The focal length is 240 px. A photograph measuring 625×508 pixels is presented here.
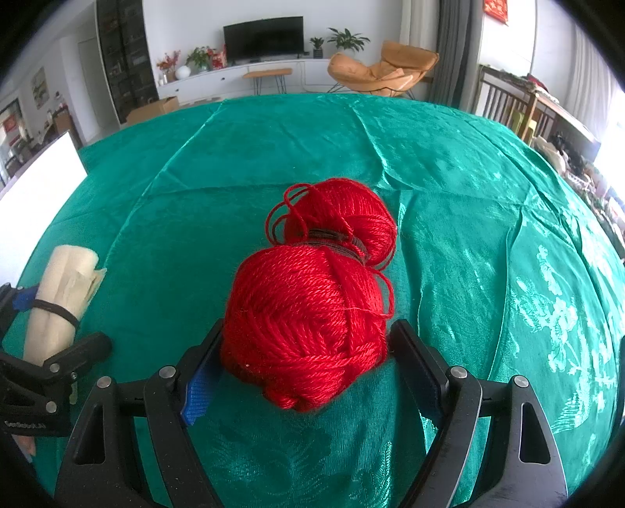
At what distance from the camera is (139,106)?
6.821 ft

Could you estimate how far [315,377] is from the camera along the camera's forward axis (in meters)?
0.068

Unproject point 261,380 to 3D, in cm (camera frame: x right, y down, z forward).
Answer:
(-1.7, 4.2, 7.4)

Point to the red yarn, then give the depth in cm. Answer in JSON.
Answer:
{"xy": [312, 305], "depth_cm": 7.3}

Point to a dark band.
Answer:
(332, 241)

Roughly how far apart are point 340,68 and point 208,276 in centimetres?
191.0

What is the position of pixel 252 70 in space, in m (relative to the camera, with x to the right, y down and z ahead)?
(-0.599, -1.992, 1.902)

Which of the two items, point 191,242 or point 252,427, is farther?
point 191,242

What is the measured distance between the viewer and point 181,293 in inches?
5.21

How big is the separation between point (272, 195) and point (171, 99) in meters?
2.944

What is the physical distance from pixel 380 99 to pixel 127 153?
0.472 metres

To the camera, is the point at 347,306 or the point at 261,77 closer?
the point at 347,306

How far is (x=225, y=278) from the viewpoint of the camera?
0.138 meters

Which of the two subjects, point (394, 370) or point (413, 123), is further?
point (413, 123)

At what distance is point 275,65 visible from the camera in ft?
6.146

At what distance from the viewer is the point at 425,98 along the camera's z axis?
6.290 feet

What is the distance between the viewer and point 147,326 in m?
0.117

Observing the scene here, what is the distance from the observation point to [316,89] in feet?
6.847

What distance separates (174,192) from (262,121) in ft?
0.588
